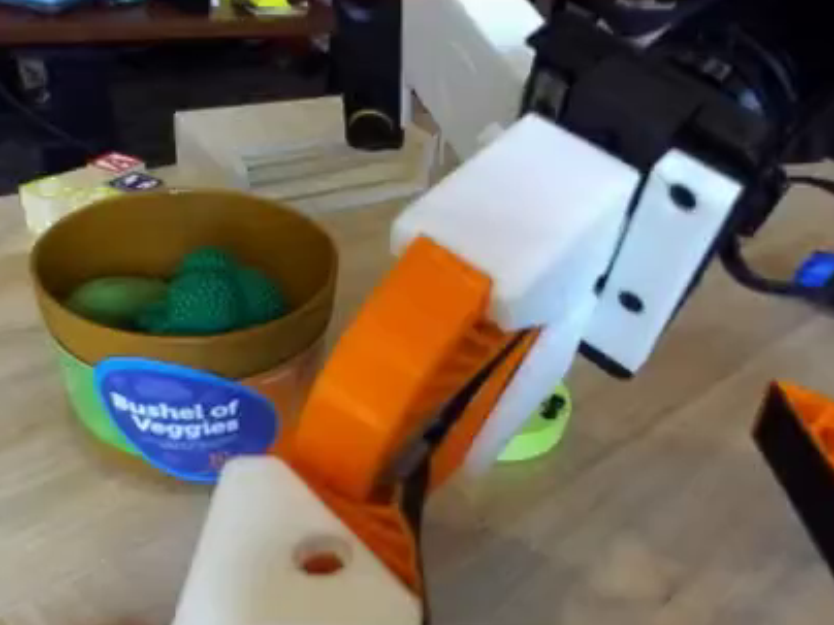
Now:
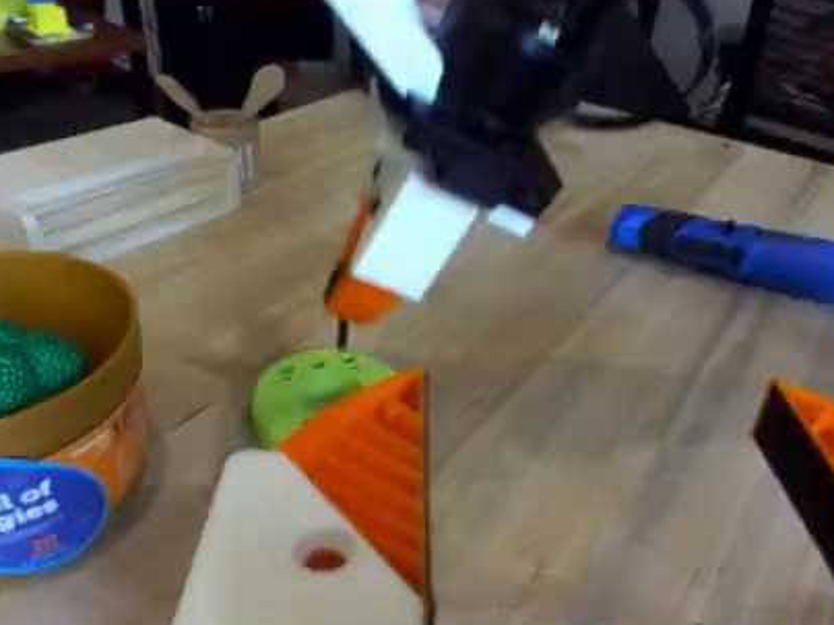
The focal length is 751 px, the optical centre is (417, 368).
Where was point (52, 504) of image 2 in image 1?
[234, 423]
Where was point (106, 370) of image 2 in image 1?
[303, 312]
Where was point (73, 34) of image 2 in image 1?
[289, 9]
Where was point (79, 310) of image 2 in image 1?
[281, 256]
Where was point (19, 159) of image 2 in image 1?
[239, 114]
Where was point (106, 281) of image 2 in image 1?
[314, 233]
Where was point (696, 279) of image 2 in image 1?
out of view
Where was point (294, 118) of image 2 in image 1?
hidden
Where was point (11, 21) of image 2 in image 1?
out of view
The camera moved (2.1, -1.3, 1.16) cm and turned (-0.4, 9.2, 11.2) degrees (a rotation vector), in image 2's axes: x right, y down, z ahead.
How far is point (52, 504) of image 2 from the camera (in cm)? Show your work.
Match in image 1: (234, 423)
Lens distortion: small
Corrected for the turn = (234, 423) rotated by (0.4, -9.2, -11.2) degrees = (116, 469)
Parallax in x = 116 − 52 = 64 px
Pixels from centre = 116 − 417 = -301 px
Depth = (focal length × move right − pixels from centre × move ahead) ÷ parallax = (751 × 2.1 − (-301) × 1.16) ÷ 64 = (1577.1 − (-349.16)) ÷ 64 = 1926.26 ÷ 64 = 30.1 cm
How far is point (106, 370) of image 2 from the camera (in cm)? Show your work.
Match in image 1: (303, 312)
Lens distortion: small
Corrected for the turn = (303, 312) rotated by (0.4, -9.2, -11.2) degrees = (166, 341)
Parallax in x = 166 − 106 = 60 px
Pixels from centre = 166 − 417 = -251 px
Depth = (focal length × move right − pixels from centre × move ahead) ÷ parallax = (751 × 2.1 − (-251) × 1.16) ÷ 60 = (1577.1 − (-291.16)) ÷ 60 = 1868.26 ÷ 60 = 31.1 cm
